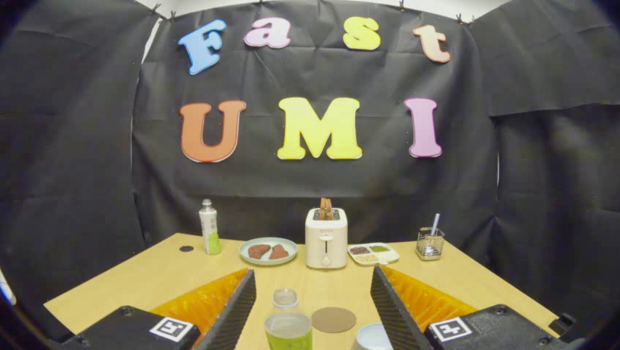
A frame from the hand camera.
What's the camera depth reading for the bottle at (x=287, y=332) (cm)?
20.0

Find which of point (x=287, y=256) and the bench at (x=143, y=285) lies farther from the camera.
point (x=287, y=256)

With point (x=295, y=309) as zero, what's the depth of point (x=449, y=101) (cm)?
69.8

How far into the scene is the coaster at (x=334, y=318), counting from the camera (cm)?
40.1

For the log: distance between the coaster at (x=334, y=318) and the bench at (x=143, y=285) (cm)?
49.3

If I drew a straight line from the bottle at (x=287, y=332) to point (x=156, y=68), how long would it be (cm)?
134.8

In this picture, how far from the camera is point (x=234, y=145) (cm)?
96.0

Length of the straight line joining point (x=234, y=145) and point (x=449, y=101) (cm)?
100.5

